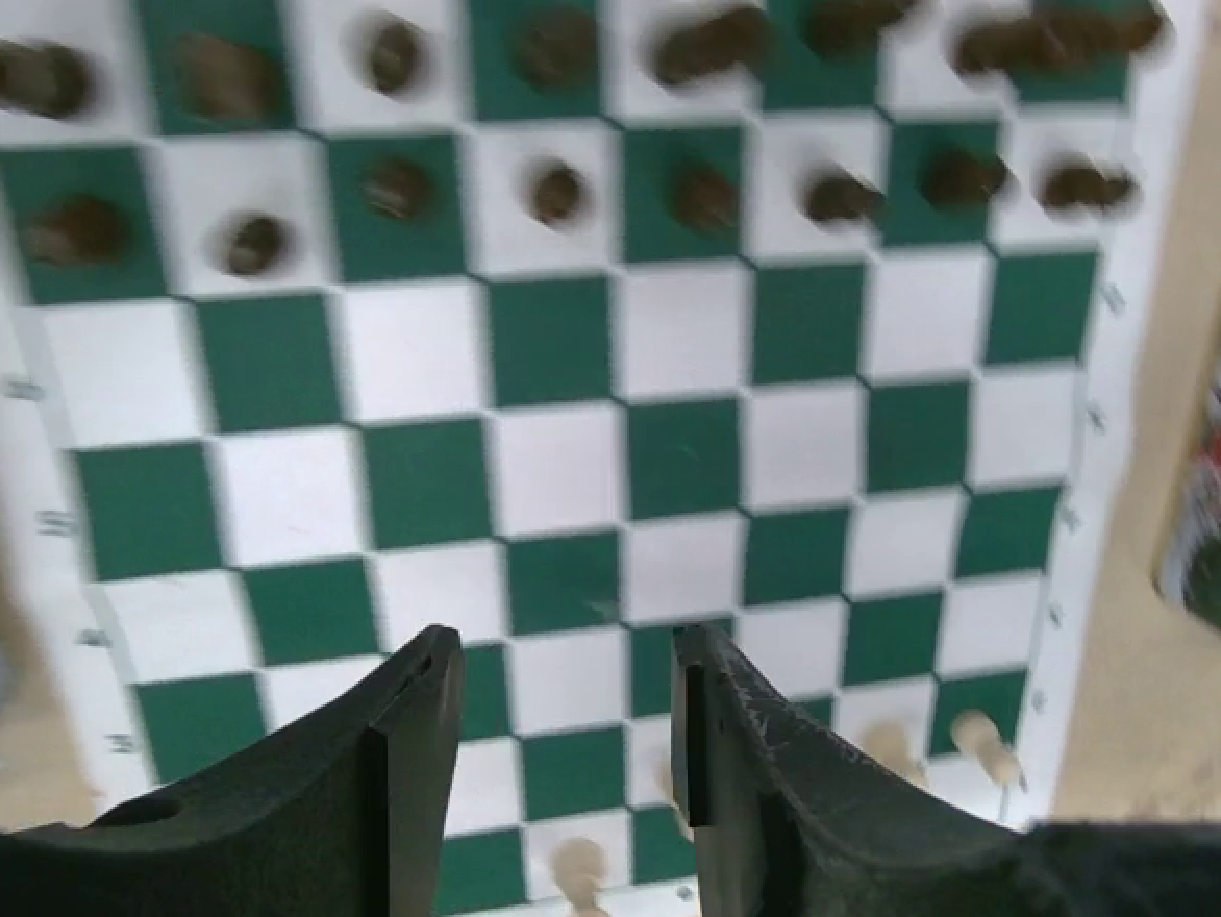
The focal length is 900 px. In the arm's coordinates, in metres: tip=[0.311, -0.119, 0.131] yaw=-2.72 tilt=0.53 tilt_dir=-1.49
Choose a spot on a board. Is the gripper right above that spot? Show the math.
Board: at (559, 438)
Spot straight below the gripper: (519, 450)
Offset right in the picture ≈ 0.011 m
Offset up in the picture ≈ 0.004 m
Picture right, in the arm's axes = (cos(yaw), sin(yaw)) = (cos(-2.72), sin(-2.72)) = (-0.912, -0.409)
Picture up, in the arm's axes = (-sin(yaw), cos(yaw)) = (0.409, -0.912)
Move = offset right * picture right + offset up * picture up = 0.011 * (-0.912, -0.409) + 0.004 * (0.409, -0.912) = (-0.008, -0.008) m
Goal = tip + move = (0.311, -0.119) + (-0.008, -0.008) = (0.303, -0.127) m
Length of the move = sqrt((-0.008)^2 + (-0.008)^2) = 0.011 m
Lined up (within 0.02 m)? 0.011 < 0.02, so yes
